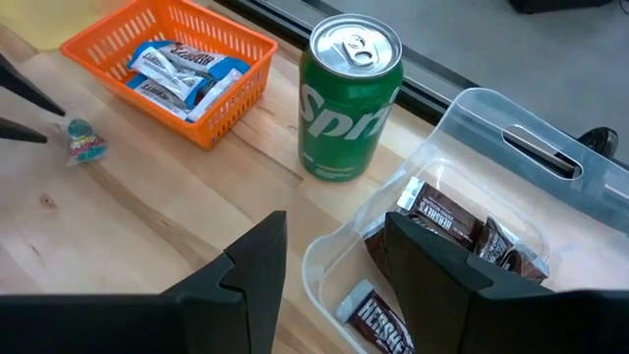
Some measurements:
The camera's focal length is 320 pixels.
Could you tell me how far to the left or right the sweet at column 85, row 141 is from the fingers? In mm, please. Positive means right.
-210
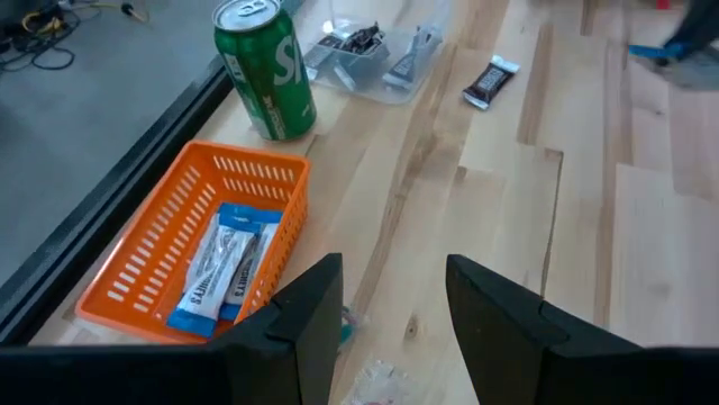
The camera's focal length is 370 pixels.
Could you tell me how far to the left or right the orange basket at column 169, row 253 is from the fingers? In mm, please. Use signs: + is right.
-166
